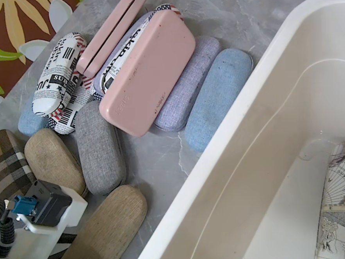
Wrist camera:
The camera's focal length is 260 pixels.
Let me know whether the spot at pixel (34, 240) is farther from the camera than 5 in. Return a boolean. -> True
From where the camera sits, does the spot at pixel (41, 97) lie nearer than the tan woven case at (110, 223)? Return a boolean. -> False
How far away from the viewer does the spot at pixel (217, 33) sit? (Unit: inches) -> 18.7
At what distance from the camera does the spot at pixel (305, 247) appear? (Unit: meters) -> 0.261
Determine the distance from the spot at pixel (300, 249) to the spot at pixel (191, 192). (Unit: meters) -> 0.183
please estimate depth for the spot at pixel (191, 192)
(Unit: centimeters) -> 16.2
